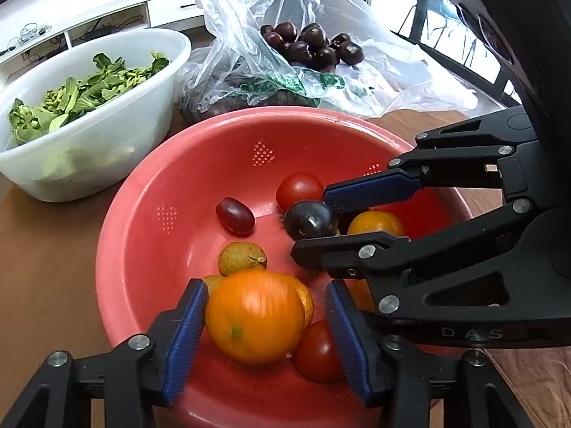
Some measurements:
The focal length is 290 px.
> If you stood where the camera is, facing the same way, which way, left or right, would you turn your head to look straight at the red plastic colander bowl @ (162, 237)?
Left
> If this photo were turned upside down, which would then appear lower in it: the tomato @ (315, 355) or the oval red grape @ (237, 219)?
The oval red grape
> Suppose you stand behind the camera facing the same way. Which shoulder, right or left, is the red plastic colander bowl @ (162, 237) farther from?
Right
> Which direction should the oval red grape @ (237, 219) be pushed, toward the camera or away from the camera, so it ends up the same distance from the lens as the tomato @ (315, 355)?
Toward the camera
